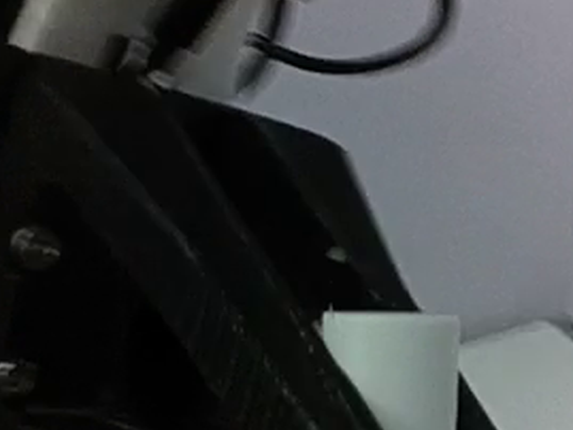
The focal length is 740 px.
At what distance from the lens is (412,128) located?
723 mm

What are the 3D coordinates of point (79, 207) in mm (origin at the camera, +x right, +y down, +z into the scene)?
(-28, -1, 99)

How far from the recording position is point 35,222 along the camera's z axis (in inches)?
4.11

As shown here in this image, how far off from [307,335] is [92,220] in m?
0.034

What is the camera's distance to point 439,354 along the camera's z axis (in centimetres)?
7.9

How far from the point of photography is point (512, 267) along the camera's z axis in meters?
0.816

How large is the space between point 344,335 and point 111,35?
0.076m

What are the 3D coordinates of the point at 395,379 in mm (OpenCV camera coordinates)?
(12, 18, 78)

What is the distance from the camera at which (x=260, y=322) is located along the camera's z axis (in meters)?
0.084

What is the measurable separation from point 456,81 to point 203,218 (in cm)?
66.4

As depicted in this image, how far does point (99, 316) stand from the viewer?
108mm

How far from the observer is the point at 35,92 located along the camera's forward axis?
10.2cm

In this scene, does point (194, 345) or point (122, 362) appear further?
point (122, 362)

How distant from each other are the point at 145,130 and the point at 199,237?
0.064 ft

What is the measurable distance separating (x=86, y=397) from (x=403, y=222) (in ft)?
2.194

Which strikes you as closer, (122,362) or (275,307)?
(275,307)

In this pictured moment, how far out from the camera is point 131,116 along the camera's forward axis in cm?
10.1

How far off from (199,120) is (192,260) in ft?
0.103

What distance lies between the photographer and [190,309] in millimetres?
88

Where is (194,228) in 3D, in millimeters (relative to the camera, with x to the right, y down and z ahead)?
(-11, 2, 91)
